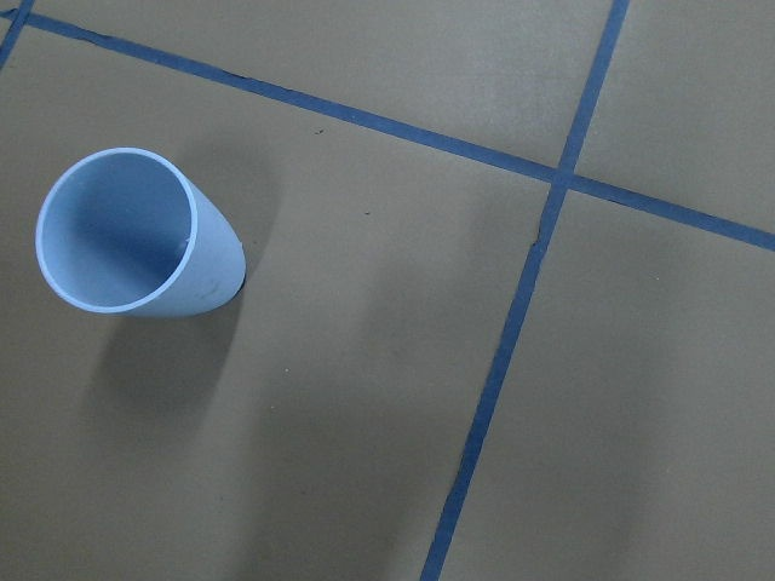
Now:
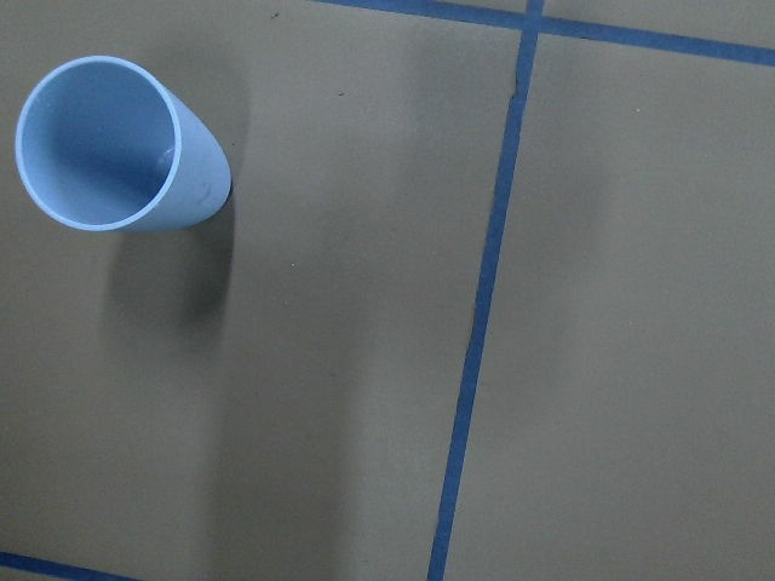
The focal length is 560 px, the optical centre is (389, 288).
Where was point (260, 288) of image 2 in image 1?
[250, 388]
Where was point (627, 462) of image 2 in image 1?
out of view
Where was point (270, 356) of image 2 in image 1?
[244, 461]
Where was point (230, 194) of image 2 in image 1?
[241, 289]
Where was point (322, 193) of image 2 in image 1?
[330, 304]
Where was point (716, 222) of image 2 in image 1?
[728, 406]
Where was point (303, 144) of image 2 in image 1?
[321, 254]
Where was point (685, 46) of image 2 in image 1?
[713, 225]
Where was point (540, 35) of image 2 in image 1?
[569, 191]
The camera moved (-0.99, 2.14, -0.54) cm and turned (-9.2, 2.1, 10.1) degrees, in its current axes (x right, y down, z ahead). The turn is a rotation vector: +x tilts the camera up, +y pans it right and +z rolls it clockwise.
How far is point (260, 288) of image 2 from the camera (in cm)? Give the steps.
Match in image 1: (250, 388)
Lens distortion: small
Without the rotation = (250, 388) rotated by (9.2, -2.1, -10.1) degrees = (243, 322)
Shift in y = 322 − 288 = 34 px
Pixels from centre = 322 − 288 = 34 px
Depth = (focal length × move down − pixels from centre × move ahead) / shift = (560 × 2.14 − 34 × (-0.54)) / 34 = (1198.4 − (-18.36)) / 34 = 1216.76 / 34 = 35.8 cm
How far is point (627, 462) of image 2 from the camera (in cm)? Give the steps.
Match in image 1: out of view, so can't triangulate
Estimated depth ≈ 34.7 cm
